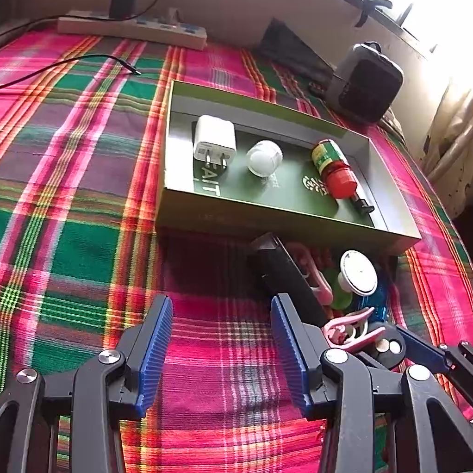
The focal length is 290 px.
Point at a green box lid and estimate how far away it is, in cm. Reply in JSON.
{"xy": [280, 216], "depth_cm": 17.6}
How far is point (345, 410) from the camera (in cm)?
5.4
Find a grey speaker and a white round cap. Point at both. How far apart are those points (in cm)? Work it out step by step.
Grey speaker: pixel (365, 83), depth ≈ 37.3 cm
White round cap: pixel (264, 157), depth ≈ 22.5 cm
Offset in the image plane ≈ 26.5 cm
Depth offset = 37.3 − 22.5 = 14.8 cm
Distance = √(offset in the image plane² + depth offset²) = √(26.5² + 14.8²) = 30.4 cm
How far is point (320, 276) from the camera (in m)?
0.180
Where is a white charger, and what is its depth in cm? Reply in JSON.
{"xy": [214, 138], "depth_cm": 22.1}
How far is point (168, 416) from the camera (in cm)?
11.7
